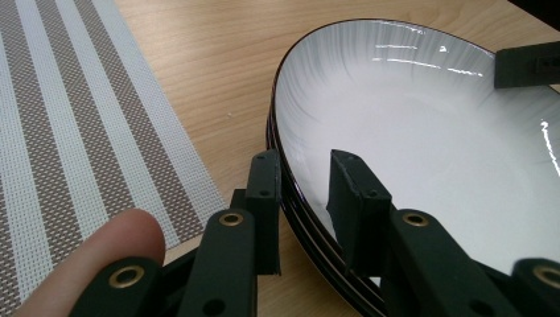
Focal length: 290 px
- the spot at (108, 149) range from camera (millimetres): 145
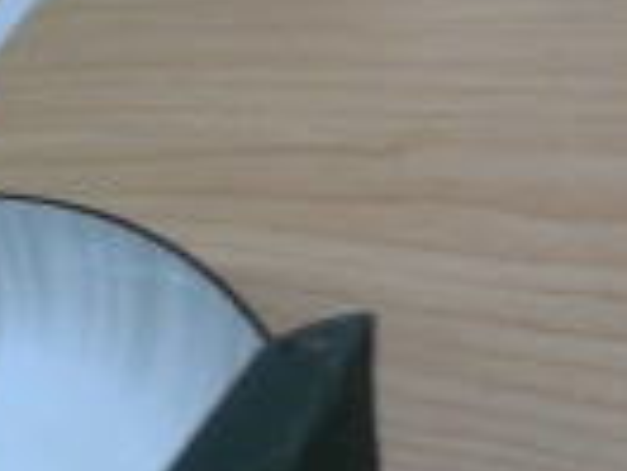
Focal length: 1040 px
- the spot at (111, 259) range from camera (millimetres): 175
